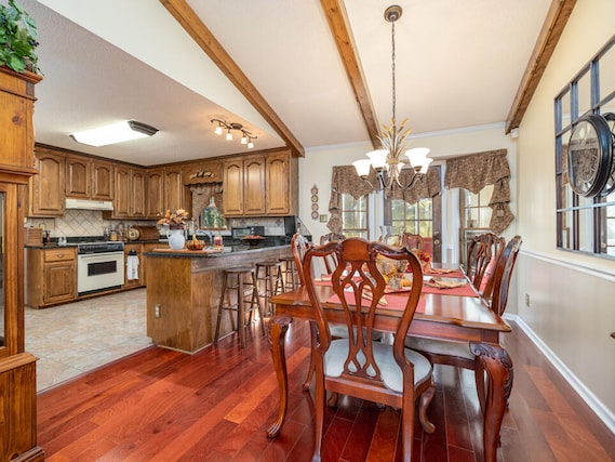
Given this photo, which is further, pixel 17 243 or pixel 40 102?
pixel 40 102

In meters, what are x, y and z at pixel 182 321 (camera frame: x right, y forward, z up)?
(-1.15, 2.70, -0.83)

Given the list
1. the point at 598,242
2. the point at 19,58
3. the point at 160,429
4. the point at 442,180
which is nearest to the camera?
the point at 19,58

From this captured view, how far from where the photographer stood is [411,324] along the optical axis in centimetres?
132

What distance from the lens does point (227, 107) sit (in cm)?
316

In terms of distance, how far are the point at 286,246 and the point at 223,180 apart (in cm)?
177

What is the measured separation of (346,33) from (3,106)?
2.38 metres

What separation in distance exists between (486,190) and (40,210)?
617 cm

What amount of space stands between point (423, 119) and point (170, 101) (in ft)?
9.78

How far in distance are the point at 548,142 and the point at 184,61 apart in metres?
3.38

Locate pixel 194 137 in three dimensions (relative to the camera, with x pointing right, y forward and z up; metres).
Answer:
(-1.55, 4.01, 1.26)

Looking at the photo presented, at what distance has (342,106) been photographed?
372 centimetres

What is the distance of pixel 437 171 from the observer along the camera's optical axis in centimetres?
427

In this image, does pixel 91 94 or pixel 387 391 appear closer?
pixel 387 391

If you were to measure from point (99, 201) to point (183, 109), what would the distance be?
297 cm

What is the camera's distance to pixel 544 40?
2.61 m

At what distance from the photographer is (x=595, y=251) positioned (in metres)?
2.09

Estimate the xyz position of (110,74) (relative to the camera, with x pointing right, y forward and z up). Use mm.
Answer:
(-1600, 2367, 1270)

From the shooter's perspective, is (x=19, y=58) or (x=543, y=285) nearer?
(x=19, y=58)

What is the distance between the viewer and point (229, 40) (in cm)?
281

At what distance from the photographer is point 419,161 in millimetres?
2338

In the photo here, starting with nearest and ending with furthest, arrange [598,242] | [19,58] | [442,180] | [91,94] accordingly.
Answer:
[19,58]
[598,242]
[91,94]
[442,180]

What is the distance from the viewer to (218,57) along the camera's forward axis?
291cm
